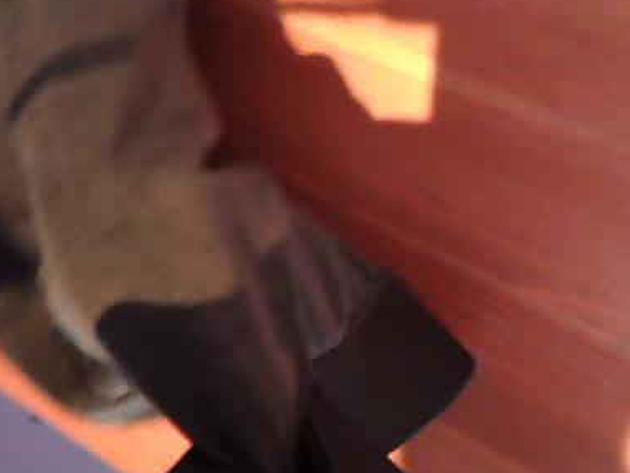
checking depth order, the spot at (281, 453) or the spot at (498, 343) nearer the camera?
The spot at (281, 453)
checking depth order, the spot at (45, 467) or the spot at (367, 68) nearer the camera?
The spot at (367, 68)
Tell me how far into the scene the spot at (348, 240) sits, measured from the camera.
Around 23.0 cm
